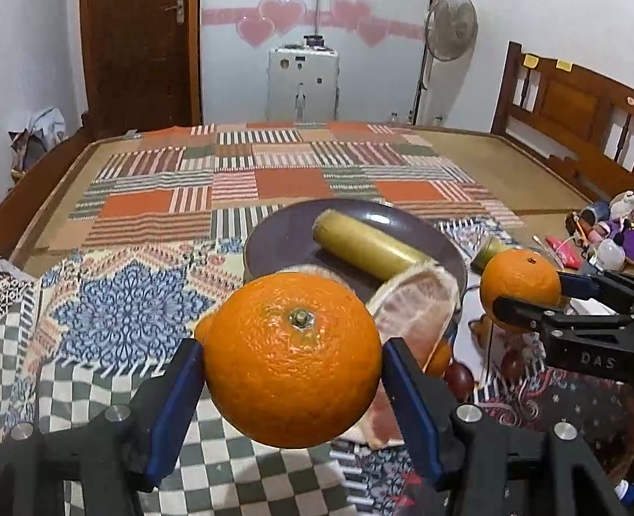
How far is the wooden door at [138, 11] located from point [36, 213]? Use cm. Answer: Point [36, 213] lies at a distance from the wooden door at [138, 11] of about 207.1cm.
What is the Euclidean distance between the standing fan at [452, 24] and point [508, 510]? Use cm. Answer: The distance separating the standing fan at [452, 24] and point [508, 510] is roughly 195.4cm.
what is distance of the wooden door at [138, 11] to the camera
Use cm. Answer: Seen from the camera, the wooden door at [138, 11] lies at a depth of 178.7cm.
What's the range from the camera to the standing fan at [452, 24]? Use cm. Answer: From the look of it, the standing fan at [452, 24] is 141.7cm from the camera.
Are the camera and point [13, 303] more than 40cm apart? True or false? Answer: false
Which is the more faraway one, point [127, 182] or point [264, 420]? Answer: When point [127, 182] and point [264, 420] are compared by camera distance, the farther is point [127, 182].
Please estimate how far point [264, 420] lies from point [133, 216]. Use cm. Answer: The estimated distance from point [133, 216] to point [264, 420] is 73.0cm.
